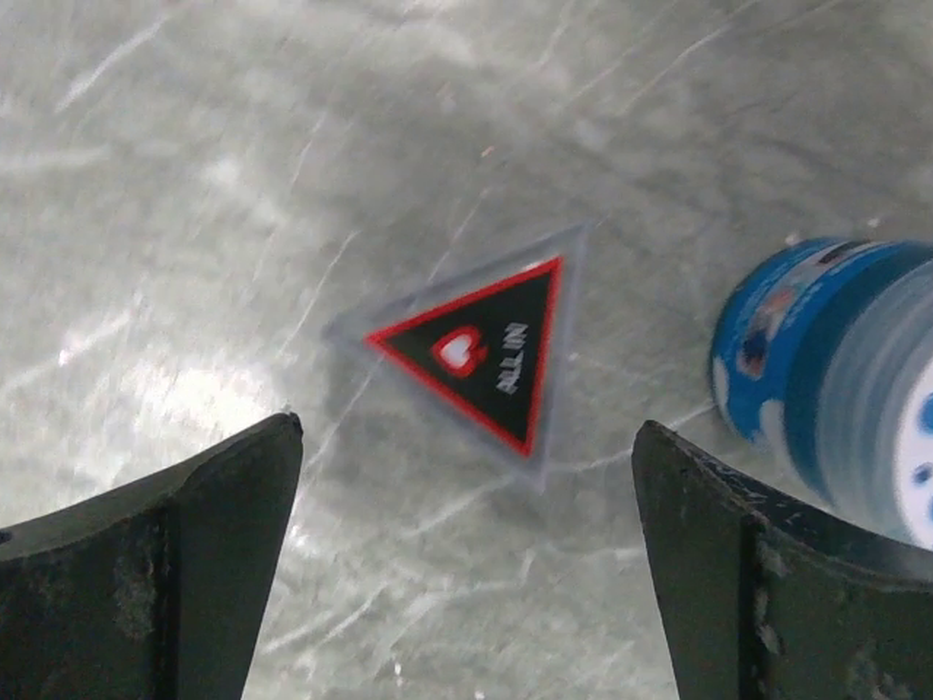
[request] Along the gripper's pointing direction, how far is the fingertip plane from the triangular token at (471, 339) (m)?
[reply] Roughly 0.022 meters.
